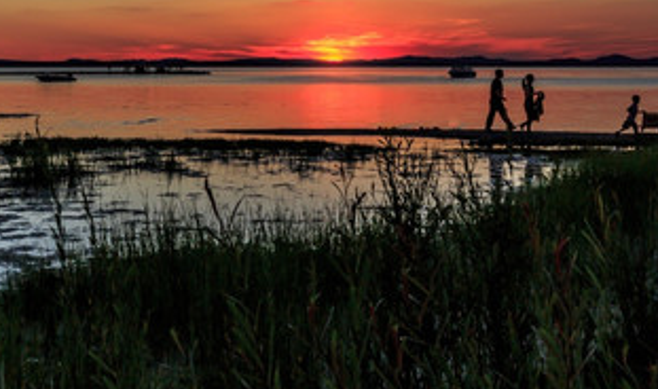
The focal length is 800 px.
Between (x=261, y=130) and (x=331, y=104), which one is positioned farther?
(x=331, y=104)

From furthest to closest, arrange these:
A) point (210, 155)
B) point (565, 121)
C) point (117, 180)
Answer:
1. point (565, 121)
2. point (210, 155)
3. point (117, 180)

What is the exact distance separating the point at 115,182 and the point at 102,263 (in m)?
12.3

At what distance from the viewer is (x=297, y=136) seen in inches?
1416

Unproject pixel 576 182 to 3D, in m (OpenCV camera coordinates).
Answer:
(4.09, -0.20, 14.30)

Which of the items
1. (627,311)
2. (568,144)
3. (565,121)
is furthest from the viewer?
(565,121)

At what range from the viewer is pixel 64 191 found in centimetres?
1790

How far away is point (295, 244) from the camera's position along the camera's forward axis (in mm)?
9050

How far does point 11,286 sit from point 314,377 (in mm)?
5320

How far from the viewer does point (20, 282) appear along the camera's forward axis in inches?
322

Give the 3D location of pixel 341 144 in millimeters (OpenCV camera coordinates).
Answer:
(442, -1939, 31703)

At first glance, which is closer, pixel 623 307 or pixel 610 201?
pixel 623 307

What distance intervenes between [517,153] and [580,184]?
16072mm

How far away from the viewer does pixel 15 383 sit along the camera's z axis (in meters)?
3.81

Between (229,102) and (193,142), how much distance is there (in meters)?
42.1

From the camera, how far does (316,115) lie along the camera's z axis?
56.2 meters

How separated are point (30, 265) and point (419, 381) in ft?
25.2

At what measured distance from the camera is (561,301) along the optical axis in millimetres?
2015

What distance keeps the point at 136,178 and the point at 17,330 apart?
14.9 m

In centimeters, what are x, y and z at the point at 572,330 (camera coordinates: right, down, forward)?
(55, 31, 197)

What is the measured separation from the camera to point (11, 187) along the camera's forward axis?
60.5 feet

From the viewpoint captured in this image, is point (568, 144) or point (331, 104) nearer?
point (568, 144)

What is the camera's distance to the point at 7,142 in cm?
2932
